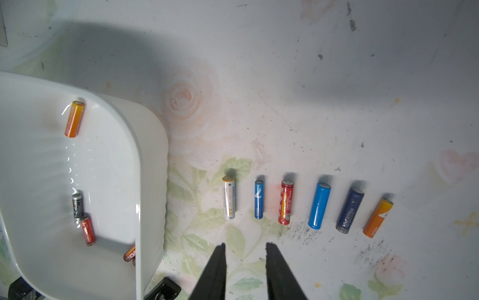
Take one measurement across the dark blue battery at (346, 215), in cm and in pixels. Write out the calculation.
Actual size ≈ 5.1 cm
Edge pixels: (340, 231), (358, 189)
Size in the image = √((358 − 340)² + (231 − 189)²) = 46 px
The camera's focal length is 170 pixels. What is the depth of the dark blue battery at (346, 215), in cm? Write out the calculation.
Distance from the camera = focal length × actual size ÷ size in the image = 170 × 5.1 ÷ 46 = 18.8 cm
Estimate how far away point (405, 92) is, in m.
0.155
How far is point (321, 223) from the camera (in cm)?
19.2
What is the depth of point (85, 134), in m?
0.214
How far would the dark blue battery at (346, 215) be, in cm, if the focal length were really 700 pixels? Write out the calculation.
Distance from the camera = focal length × actual size ÷ size in the image = 700 × 5.1 ÷ 46 = 77.6 cm
